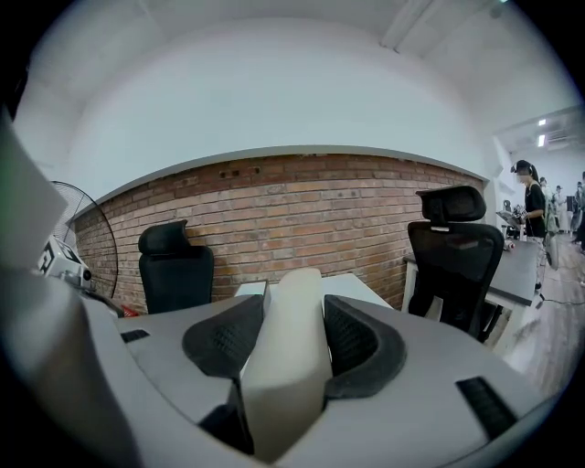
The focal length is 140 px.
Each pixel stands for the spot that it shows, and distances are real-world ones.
Measure point [327, 111] to point [331, 257], straight line.
About 80.9 cm.
At which pixel can you see the brick wall, and how far away, in centimetres?
[302, 206], 74.7 cm
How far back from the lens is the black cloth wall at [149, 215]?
There isn't a black cloth wall in this view.
